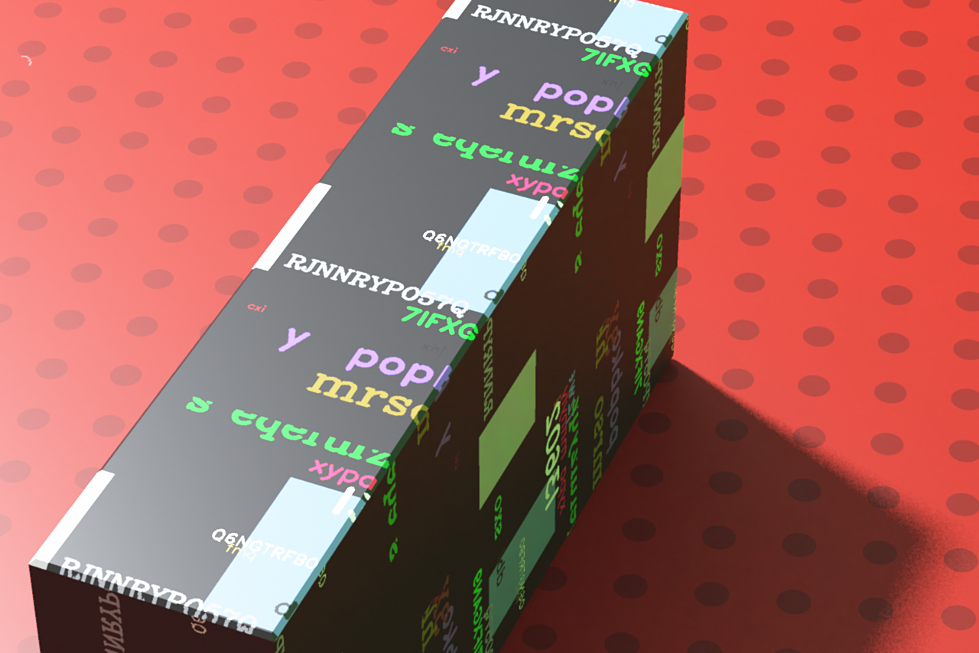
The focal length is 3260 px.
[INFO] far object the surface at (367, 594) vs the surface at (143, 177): surface at (143, 177)
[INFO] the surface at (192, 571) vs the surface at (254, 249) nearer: surface at (192, 571)
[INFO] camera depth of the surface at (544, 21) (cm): 58
